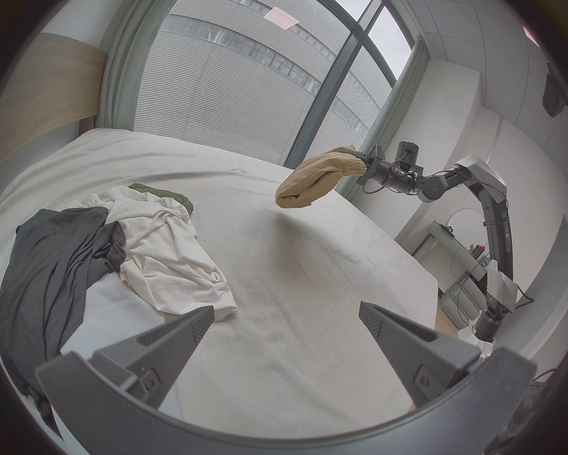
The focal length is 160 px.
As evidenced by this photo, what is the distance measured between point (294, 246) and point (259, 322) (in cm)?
23.0

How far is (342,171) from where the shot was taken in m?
0.303

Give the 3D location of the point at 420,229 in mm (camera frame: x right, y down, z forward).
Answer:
(2054, 30, 1878)

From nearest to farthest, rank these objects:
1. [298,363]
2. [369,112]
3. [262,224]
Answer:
1. [298,363]
2. [262,224]
3. [369,112]

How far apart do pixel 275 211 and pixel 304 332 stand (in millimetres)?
385

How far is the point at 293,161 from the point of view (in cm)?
143.4

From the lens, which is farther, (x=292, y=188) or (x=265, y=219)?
(x=265, y=219)

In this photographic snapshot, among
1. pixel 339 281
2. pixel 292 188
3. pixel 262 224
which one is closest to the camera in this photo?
pixel 292 188

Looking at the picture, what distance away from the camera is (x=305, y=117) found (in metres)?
1.285

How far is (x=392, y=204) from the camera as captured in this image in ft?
5.520

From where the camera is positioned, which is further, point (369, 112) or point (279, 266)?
point (369, 112)

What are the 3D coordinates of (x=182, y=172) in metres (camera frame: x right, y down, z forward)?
(-0.332, -0.180, 0.442)

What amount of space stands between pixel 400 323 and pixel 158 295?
9.21 inches

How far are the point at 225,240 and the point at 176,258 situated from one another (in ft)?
0.450

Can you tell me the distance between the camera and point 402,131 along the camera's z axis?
58.62 inches

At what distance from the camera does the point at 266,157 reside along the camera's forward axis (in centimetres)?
136.6

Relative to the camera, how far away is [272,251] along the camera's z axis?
1.198 ft

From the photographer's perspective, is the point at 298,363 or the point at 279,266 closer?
the point at 298,363

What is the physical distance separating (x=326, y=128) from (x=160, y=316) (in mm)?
1705

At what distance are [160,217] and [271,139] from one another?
1316mm

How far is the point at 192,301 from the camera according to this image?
182mm

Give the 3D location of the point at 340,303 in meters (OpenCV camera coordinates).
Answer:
(0.126, 0.169, 0.316)

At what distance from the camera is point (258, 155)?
4.290 feet
